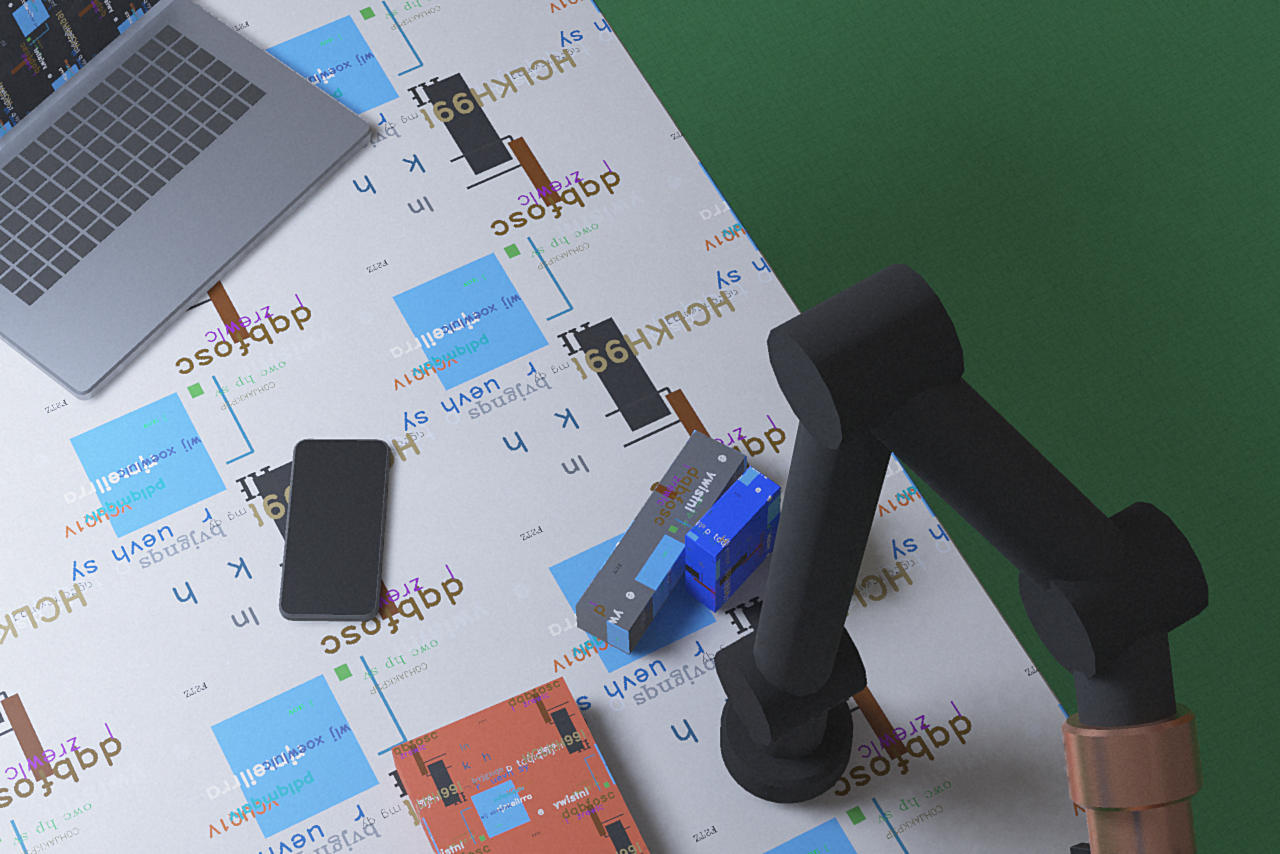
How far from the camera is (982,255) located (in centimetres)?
324.0

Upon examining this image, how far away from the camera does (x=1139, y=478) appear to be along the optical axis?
3.087m

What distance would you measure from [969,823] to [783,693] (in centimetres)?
20.0

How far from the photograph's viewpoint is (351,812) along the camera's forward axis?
197.5 centimetres

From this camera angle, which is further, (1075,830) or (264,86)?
(264,86)

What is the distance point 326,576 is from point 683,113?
4.604 ft

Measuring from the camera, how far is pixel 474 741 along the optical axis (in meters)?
1.967

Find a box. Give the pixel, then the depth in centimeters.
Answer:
(657, 544), 203.7 centimeters

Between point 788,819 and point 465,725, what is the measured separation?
0.766ft

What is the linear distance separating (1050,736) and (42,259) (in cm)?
85.5

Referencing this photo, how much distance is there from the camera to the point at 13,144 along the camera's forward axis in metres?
2.260

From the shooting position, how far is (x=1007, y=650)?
6.659ft

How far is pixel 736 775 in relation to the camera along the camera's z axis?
196.7 centimetres

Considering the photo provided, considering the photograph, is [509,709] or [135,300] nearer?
[509,709]

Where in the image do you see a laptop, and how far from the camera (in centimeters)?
[141,171], 224.3 centimeters

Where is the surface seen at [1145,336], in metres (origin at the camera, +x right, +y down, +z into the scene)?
(0.567, -0.101, 3.180)

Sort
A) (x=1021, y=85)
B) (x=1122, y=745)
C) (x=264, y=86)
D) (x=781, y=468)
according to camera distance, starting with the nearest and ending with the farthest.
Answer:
(x=1122, y=745), (x=781, y=468), (x=264, y=86), (x=1021, y=85)

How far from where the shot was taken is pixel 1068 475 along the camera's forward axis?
3091mm

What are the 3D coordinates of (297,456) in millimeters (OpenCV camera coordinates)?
(-255, 22, 2113)
